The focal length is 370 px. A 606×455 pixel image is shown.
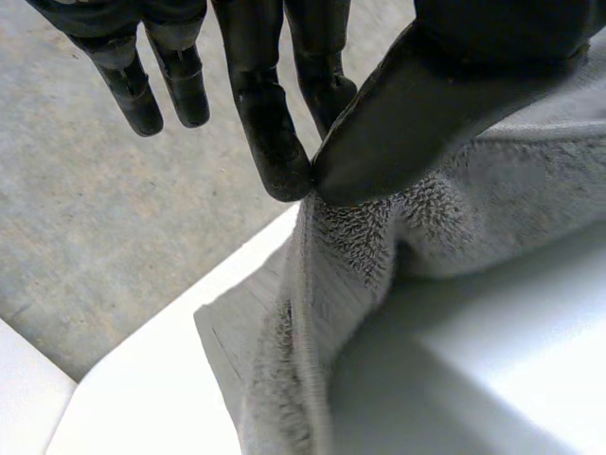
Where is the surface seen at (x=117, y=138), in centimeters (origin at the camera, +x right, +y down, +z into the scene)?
(-28.4, -14.0, 56.3)

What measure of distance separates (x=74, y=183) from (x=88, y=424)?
33.6 cm

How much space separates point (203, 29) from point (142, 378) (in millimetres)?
509

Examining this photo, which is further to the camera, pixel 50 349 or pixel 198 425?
pixel 50 349

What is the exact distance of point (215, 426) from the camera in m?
0.295

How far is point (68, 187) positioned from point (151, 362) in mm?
297

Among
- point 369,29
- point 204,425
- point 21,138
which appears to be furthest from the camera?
point 369,29

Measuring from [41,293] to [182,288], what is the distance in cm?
20.6

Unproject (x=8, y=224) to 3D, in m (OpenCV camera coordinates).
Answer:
(-0.428, -0.010, 0.534)

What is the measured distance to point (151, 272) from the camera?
0.609m

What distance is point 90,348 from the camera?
0.595m

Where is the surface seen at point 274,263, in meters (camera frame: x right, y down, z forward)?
(-0.039, 0.042, 0.486)

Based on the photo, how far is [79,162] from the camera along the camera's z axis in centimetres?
55.1

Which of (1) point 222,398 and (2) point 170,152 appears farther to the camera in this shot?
(2) point 170,152

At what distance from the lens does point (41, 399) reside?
0.486 meters

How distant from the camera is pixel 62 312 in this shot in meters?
0.575

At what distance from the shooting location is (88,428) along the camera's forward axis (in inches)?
15.97

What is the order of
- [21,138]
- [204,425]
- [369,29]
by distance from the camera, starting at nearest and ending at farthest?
1. [204,425]
2. [21,138]
3. [369,29]

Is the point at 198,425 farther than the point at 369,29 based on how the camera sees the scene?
No

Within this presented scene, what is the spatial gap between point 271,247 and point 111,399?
0.893ft

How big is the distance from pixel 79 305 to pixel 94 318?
0.099 feet

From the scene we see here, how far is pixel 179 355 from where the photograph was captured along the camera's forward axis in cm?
42.2

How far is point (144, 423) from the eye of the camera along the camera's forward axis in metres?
0.348
